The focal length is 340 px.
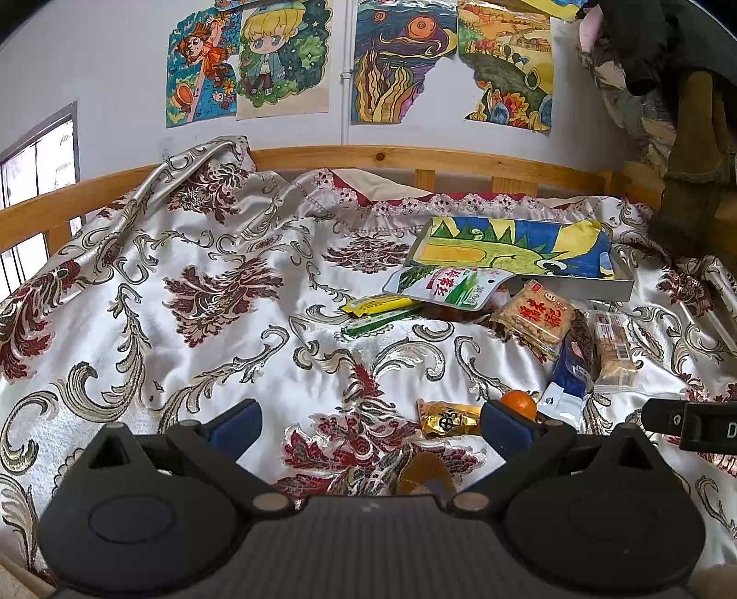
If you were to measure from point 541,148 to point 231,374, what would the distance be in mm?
873

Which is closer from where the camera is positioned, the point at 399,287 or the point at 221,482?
the point at 221,482

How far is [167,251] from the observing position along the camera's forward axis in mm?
416

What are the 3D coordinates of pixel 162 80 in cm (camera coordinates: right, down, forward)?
(-62.4, -71.2, 68.3)

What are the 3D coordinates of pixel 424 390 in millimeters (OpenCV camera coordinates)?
(47, 62, 299)

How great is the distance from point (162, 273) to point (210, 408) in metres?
0.232

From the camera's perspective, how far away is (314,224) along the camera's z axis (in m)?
0.647

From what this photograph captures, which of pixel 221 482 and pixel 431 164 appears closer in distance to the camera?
pixel 221 482

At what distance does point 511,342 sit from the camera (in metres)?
0.339

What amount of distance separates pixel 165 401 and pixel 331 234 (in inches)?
20.18

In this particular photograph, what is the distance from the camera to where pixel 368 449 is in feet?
0.758

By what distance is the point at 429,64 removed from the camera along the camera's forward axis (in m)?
0.658

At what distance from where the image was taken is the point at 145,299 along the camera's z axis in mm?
317

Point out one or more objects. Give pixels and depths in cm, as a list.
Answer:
- tray [617,288]: 38.9 cm
- bed [207,323]: 34.0 cm

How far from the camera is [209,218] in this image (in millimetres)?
527

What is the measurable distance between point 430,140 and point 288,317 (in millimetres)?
639

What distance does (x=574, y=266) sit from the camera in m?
0.501

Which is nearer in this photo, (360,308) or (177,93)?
(360,308)
